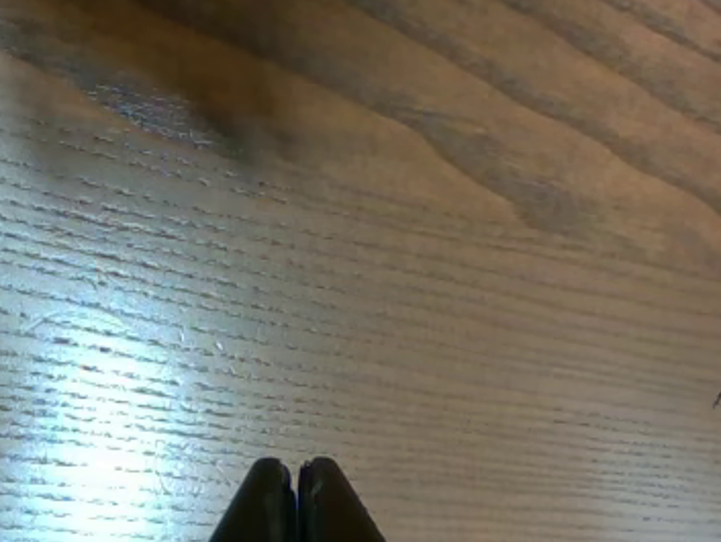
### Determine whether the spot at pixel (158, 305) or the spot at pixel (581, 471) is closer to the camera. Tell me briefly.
The spot at pixel (158, 305), by the look of it.

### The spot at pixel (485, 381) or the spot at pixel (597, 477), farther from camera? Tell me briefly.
the spot at pixel (597, 477)

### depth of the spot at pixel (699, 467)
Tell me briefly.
I'd say 8.6 inches.

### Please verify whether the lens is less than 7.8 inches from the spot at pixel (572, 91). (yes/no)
Yes.

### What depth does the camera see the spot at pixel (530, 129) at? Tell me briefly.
5.7 inches from the camera.

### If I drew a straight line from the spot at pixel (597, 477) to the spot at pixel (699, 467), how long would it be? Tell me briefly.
Around 1.5 inches.

